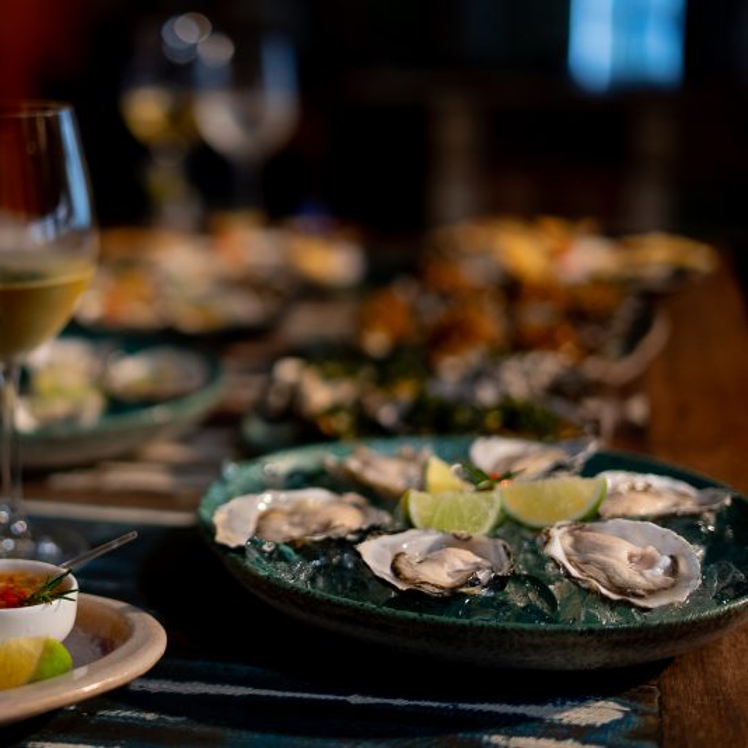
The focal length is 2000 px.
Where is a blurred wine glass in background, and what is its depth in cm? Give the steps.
Position in the image: (164, 111)
Edge pixels: (164, 18), (170, 226)
Span in the image = √((170 − 164)² + (226 − 18)²) = 208 px
True span ≈ 20.5 cm
Depth = focal length × true span ÷ span in the image = 2000 × 20.5 ÷ 208 = 197.1 cm
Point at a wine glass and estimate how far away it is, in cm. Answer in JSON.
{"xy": [4, 257], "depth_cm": 108.1}
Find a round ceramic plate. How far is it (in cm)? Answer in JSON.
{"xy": [34, 444], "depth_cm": 116.5}
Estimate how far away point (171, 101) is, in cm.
195.1
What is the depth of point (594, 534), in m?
0.929
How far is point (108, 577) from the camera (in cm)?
101.8
